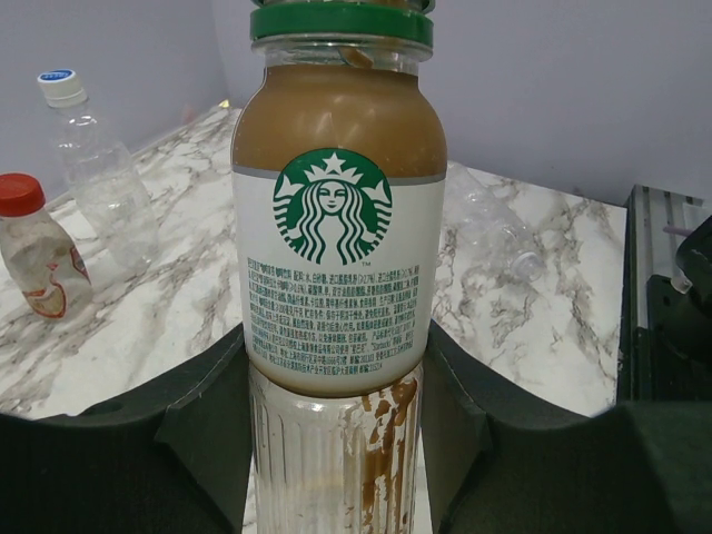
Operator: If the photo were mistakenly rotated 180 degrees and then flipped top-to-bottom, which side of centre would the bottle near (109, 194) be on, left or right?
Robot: right
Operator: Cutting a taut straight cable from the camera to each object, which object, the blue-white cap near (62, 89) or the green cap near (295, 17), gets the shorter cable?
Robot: the green cap
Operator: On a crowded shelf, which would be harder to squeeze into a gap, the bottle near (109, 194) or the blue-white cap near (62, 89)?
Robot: the bottle
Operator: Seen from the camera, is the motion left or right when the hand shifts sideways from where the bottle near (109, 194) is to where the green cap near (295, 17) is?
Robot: right
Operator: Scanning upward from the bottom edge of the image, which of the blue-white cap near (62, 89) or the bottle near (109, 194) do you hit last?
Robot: the blue-white cap
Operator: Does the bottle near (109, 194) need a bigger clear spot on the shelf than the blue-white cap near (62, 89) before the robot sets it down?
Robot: yes
